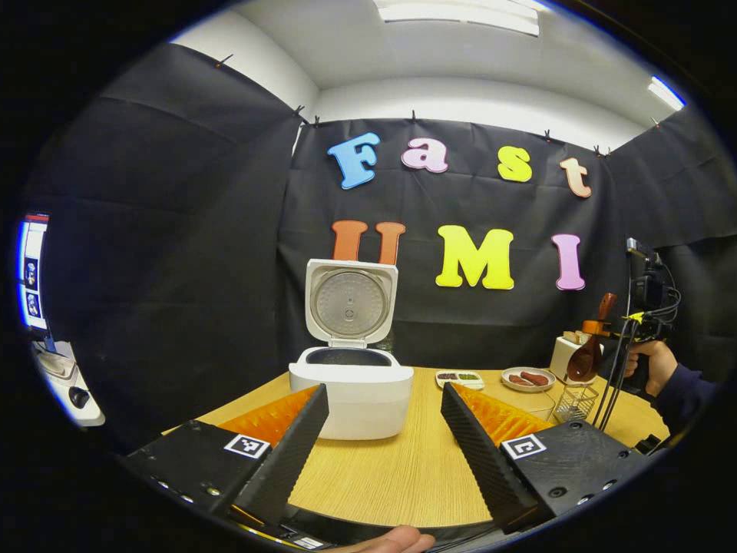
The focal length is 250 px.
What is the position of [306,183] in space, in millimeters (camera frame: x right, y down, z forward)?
(-295, -483, 1039)

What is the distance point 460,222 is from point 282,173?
83.2 centimetres

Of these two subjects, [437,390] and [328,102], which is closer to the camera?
[437,390]

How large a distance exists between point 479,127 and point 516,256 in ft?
2.498

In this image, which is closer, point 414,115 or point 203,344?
point 203,344

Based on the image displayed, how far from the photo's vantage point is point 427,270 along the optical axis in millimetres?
949

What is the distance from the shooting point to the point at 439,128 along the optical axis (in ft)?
3.162

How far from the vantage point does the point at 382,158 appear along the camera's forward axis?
101.3 centimetres

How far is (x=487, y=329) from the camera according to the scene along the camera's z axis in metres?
0.868

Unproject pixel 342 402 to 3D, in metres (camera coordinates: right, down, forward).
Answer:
(-0.047, 0.224, 0.338)

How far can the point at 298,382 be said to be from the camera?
0.345 m

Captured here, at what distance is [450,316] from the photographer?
0.912 m

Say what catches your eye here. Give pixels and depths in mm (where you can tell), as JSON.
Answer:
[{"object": "wooden spoon", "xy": [586, 355]}, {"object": "wooden table", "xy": [404, 468]}, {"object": "wire chopstick holder", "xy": [576, 401]}, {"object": "white rice cooker", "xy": [350, 395], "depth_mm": 339}]

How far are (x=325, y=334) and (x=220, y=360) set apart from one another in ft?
1.716

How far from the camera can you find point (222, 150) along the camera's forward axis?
689mm

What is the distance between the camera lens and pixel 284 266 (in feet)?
3.363

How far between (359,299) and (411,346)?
1.527 ft

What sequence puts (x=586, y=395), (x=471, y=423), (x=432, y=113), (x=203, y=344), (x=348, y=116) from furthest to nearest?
(x=348, y=116) → (x=432, y=113) → (x=203, y=344) → (x=586, y=395) → (x=471, y=423)
